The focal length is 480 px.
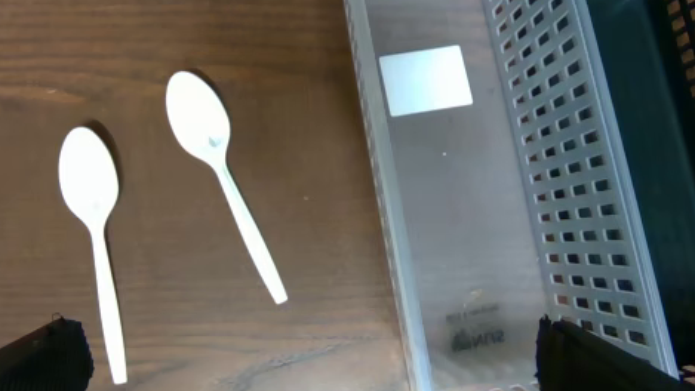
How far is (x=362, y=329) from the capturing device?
327 mm

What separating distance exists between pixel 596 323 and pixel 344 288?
0.497ft

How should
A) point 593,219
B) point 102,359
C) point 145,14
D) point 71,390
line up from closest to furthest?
point 71,390 < point 593,219 < point 102,359 < point 145,14

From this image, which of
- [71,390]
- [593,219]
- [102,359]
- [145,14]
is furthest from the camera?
[145,14]

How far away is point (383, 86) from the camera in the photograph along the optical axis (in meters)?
0.345

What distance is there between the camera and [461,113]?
0.349m

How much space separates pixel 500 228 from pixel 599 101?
0.112 meters

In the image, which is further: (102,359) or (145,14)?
(145,14)

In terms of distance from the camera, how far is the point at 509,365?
33.4 centimetres

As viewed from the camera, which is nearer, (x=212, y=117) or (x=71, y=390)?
(x=71, y=390)

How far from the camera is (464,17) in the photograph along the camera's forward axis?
1.175ft

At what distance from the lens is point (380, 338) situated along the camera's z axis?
32.7 centimetres

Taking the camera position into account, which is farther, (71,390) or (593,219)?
(593,219)

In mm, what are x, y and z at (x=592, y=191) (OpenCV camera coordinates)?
(136, -2, 281)

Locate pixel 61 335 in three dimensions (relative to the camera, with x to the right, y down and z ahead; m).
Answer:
(-0.052, 0.026, 0.084)

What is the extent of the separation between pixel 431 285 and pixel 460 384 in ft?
0.220

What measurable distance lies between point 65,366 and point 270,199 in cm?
24.4

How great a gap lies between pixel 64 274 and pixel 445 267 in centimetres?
25.6

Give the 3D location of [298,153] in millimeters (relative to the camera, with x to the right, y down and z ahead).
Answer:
(-35, -30, 334)

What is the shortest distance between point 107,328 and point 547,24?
0.337m

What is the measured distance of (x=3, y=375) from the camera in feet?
0.225

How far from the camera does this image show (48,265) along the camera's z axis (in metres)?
0.306

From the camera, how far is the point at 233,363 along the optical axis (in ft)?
1.031
